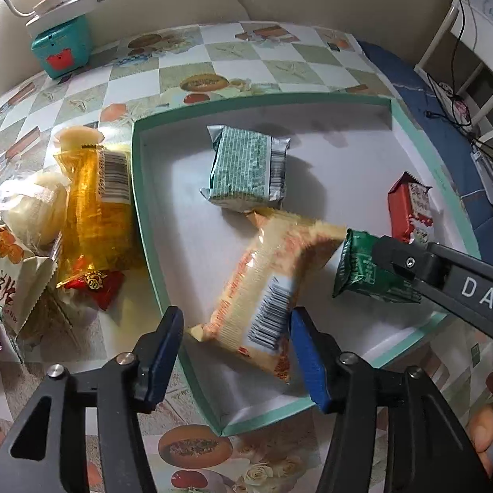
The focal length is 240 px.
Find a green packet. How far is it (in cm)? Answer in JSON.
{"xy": [247, 175], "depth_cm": 15.8}
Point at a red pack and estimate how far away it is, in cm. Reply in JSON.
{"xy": [408, 200], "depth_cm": 16.8}
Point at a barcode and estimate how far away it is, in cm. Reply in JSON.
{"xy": [113, 189], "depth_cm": 14.0}
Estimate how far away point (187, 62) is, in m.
0.239
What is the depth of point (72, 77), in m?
0.229
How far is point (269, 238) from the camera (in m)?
0.130
